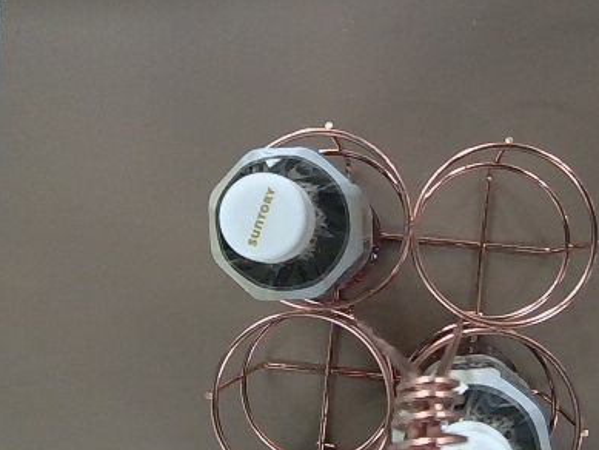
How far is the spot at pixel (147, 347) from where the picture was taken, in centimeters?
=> about 46.6 cm
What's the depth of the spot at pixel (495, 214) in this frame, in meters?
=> about 0.437 m
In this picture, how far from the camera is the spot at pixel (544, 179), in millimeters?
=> about 434 mm
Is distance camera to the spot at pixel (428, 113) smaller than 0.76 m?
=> yep
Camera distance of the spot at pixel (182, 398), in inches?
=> about 18.1 in
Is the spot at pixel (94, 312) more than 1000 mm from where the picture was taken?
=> nope
